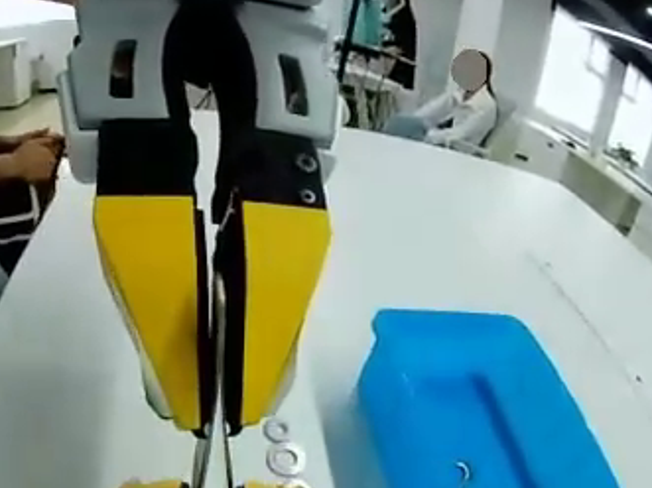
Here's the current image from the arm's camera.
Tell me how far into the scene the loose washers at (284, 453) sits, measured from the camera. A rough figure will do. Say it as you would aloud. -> one hundred ninety-four millimetres
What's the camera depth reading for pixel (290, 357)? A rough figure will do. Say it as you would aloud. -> eighty-four millimetres
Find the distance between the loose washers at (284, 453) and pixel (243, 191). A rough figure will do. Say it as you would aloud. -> one hundred fifty-seven millimetres
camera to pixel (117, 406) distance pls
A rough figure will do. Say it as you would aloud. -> one hundred eighty-six millimetres
